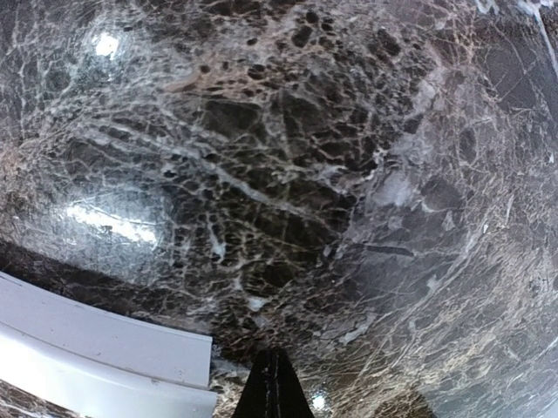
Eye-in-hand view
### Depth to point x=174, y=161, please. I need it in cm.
6.9 cm from the camera.

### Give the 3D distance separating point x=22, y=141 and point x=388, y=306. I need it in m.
Around 0.124 m.

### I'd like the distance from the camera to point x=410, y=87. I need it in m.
Its depth is about 0.068 m.

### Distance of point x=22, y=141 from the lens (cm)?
It's 6.2 cm away.

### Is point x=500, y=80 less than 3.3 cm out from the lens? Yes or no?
No

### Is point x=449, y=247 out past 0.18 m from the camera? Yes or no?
No

